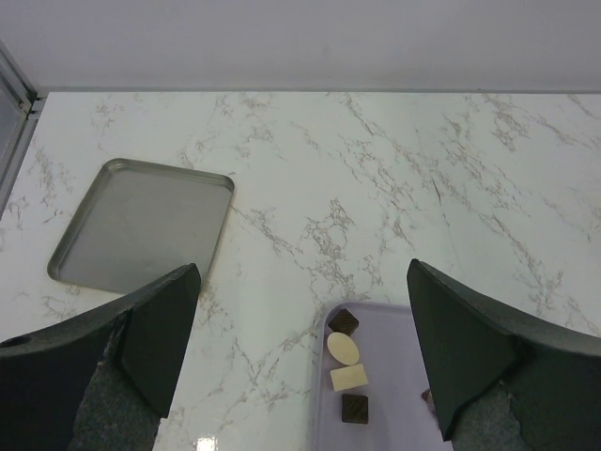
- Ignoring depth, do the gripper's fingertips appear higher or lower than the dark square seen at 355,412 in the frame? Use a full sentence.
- The gripper's fingertips are higher in the frame.
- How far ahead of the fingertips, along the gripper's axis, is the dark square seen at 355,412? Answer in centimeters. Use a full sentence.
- Looking down the gripper's axis, the fingertips are behind the dark square seen at 355,412 by 0.9 cm.
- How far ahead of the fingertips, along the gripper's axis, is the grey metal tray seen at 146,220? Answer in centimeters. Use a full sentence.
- Looking down the gripper's axis, the fingertips are behind the grey metal tray seen at 146,220 by 23.0 cm.
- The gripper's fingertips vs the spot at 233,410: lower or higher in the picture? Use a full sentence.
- In the picture, the gripper's fingertips appear higher than the spot at 233,410.
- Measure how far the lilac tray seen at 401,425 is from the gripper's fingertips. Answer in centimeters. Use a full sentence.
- The Euclidean distance from the gripper fingertips to the lilac tray seen at 401,425 is 31.1 cm.
